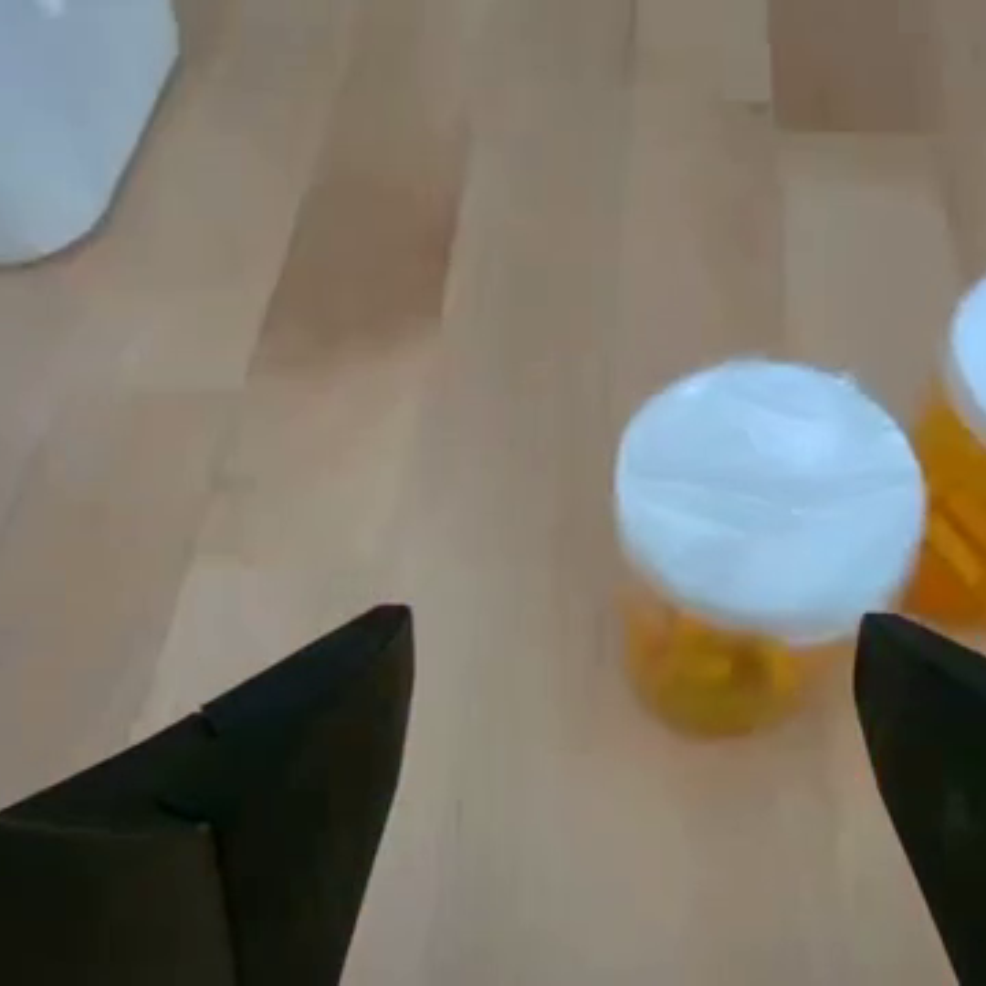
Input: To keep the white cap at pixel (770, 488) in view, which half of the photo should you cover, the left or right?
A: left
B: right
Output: A
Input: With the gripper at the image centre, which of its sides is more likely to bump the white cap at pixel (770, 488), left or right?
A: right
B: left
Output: A
